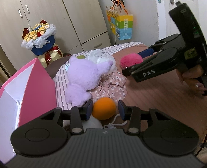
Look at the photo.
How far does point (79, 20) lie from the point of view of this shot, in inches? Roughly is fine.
roughly 31 in
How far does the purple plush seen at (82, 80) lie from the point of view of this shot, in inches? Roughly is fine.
roughly 7 in
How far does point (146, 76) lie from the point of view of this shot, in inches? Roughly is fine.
roughly 6 in
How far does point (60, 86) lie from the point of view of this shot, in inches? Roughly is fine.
roughly 11 in
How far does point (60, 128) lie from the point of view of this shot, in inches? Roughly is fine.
roughly 2 in
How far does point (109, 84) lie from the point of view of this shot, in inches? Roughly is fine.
roughly 8 in
